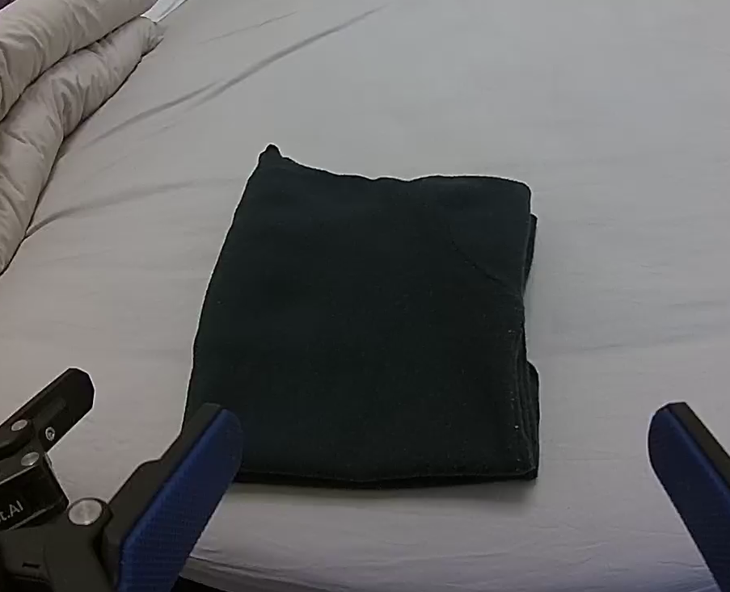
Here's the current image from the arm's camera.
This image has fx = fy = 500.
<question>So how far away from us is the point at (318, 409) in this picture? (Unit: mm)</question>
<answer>354 mm</answer>
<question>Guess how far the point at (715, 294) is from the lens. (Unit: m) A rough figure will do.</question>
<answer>0.31 m</answer>
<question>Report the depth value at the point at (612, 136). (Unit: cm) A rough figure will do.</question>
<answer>45 cm</answer>
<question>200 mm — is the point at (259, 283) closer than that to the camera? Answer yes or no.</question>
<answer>No</answer>
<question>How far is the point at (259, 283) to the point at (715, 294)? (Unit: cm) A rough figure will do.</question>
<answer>38 cm</answer>
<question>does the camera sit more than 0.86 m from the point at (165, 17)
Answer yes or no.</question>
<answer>Yes</answer>
